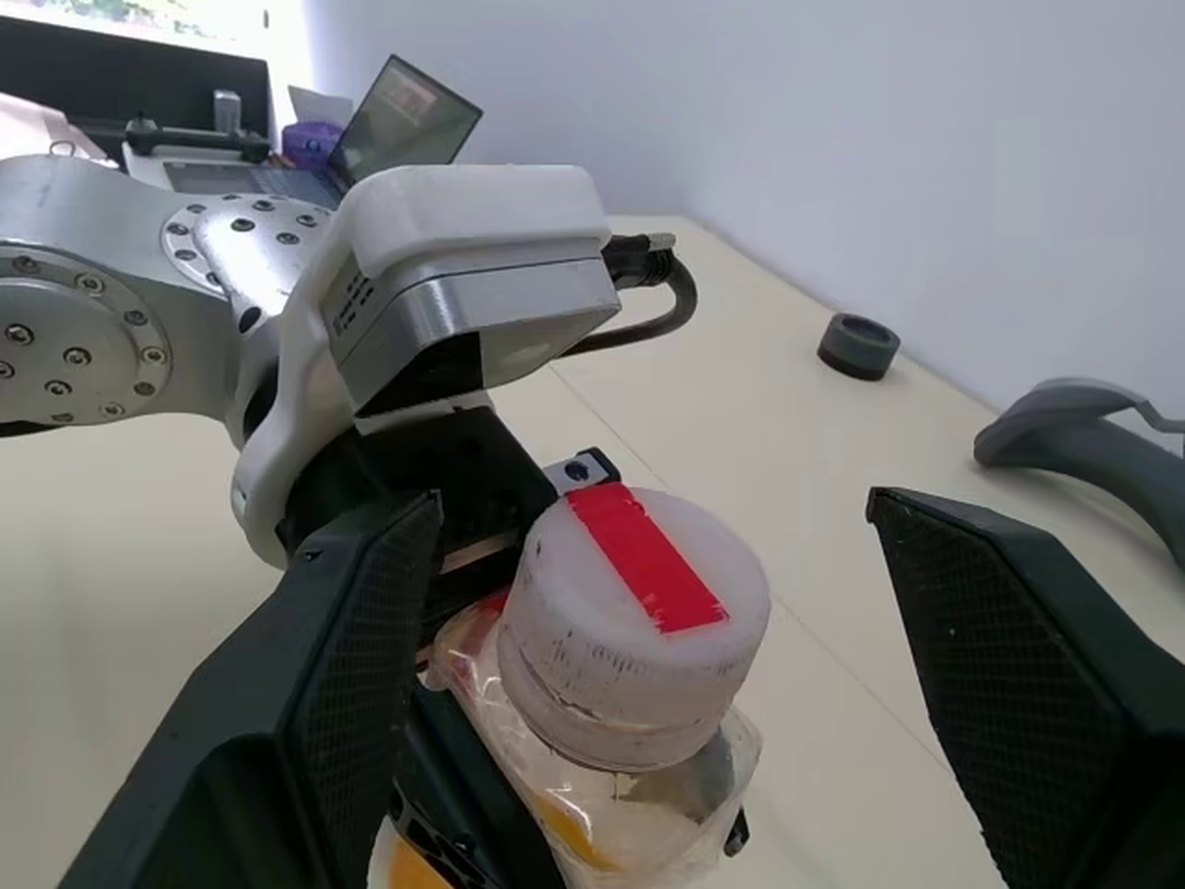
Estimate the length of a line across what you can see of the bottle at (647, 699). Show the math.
Real span ≈ 5.9 cm
Edges: (533, 527), (731, 825)
Apparent span = sqrt((731 - 533)^2 + (825 - 527)^2) = 358 px
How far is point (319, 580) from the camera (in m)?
0.074
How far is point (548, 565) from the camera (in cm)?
10.5
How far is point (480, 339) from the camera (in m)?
0.110
